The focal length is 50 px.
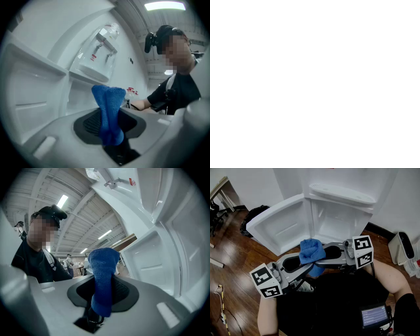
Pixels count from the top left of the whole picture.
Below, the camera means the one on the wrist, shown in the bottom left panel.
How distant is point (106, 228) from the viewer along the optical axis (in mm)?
3815

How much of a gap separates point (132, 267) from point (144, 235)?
20.1 centimetres

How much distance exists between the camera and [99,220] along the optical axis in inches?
115.17

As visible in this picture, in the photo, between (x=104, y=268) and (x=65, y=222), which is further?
(x=65, y=222)

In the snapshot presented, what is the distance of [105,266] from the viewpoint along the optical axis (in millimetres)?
93

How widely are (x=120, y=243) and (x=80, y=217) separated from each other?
2336mm

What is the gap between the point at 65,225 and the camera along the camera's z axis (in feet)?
6.474

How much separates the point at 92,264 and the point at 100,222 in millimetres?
3374

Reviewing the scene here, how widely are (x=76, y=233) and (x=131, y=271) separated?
3841 millimetres

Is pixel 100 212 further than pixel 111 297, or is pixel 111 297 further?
pixel 100 212

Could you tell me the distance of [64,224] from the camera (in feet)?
6.570

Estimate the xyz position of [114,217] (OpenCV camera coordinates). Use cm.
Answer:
(68.8, -227.8, 302.5)

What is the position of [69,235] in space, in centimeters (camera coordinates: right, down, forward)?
(-250.6, -105.2, 302.7)

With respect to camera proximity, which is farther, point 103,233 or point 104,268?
point 103,233

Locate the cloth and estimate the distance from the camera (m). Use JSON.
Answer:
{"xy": [102, 281], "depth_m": 0.084}

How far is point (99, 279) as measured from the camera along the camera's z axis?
3.34 inches

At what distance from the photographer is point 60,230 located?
2.276 metres

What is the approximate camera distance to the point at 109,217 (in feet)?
8.815
